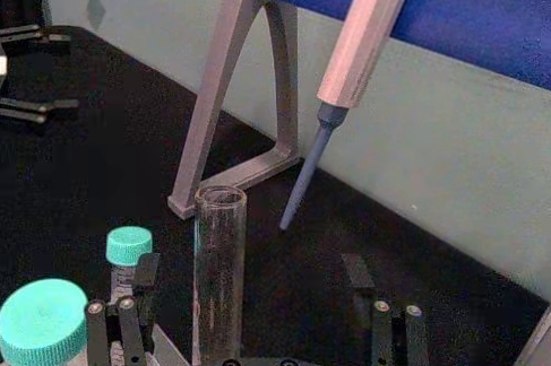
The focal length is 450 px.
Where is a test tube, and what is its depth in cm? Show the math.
Location: (220, 263)
Opposite edges: (194, 274), (243, 277)
Span in pixels = sqrt((243 - 194)**2 + (277 - 274)**2) = 49 px
Physical span ~ 1.8 cm
Depth = focal length * physical span / span in pixels = 450 * 1.8 / 49 = 16.5 cm
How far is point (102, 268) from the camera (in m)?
0.354
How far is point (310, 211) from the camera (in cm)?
43.6
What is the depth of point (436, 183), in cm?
41.0
